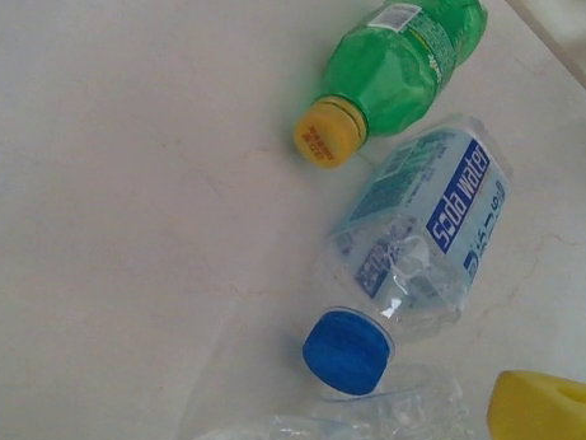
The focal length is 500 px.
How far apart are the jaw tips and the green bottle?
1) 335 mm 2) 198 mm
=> 2
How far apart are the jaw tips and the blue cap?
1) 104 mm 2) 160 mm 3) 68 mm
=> 1
